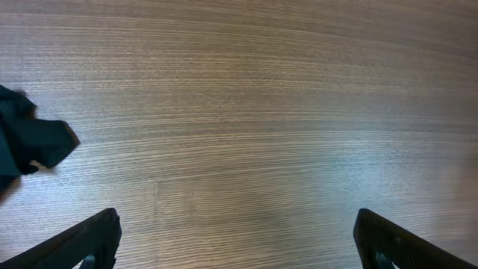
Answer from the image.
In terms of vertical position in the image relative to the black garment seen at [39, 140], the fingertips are further down.
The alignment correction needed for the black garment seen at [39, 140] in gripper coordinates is 18.4 centimeters to the left and 3.0 centimeters down.
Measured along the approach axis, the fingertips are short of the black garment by 12.5 centimeters.
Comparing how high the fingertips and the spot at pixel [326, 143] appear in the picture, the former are lower.
